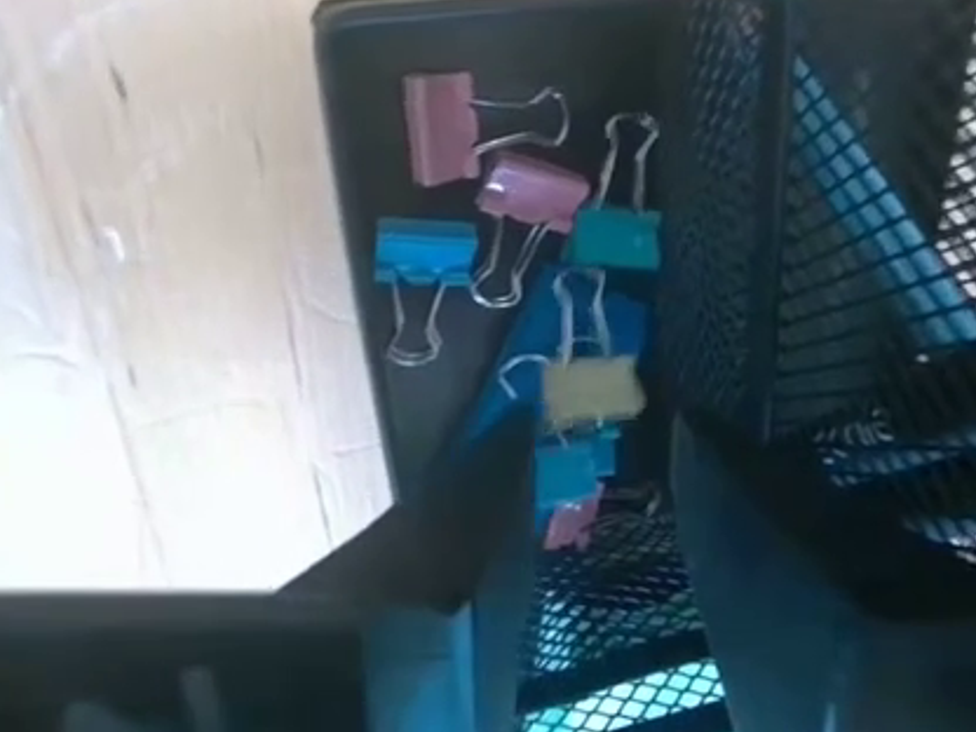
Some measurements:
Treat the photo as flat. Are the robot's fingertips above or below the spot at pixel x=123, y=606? above
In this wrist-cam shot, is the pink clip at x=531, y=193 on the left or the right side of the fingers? left
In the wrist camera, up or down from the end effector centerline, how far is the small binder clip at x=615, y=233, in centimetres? up 2.9
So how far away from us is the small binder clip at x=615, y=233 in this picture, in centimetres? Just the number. 11.8
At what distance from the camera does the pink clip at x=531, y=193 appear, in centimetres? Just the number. 11.4
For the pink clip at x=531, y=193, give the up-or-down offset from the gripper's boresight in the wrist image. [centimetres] up 3.6
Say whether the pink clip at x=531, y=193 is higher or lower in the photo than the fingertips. higher
